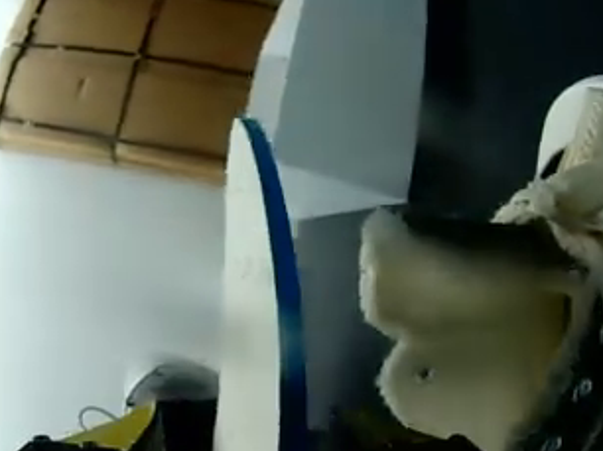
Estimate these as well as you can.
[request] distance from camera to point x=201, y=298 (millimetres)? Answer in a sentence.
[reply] Measured from the camera, point x=201, y=298 is 1490 millimetres away.
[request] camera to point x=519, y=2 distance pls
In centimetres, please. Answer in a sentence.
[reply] The distance between the lens and point x=519, y=2 is 26.3 centimetres.
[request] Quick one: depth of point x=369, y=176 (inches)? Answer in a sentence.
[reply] The distance between the lens and point x=369, y=176 is 15.3 inches.
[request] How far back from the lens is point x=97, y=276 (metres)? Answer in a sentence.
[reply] The camera is separated from point x=97, y=276 by 1.394 metres.
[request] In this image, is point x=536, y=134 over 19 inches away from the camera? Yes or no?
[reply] No.
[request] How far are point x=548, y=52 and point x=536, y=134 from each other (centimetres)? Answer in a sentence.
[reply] The distance separating point x=548, y=52 and point x=536, y=134 is roughly 6.1 centimetres.
